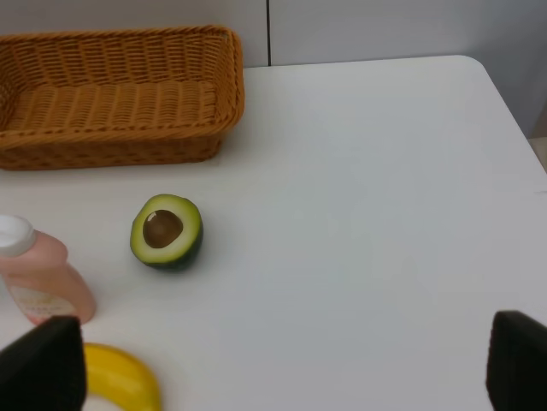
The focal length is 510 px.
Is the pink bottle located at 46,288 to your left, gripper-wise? Yep.
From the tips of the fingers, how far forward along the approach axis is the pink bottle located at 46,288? Approximately 0.234 m.
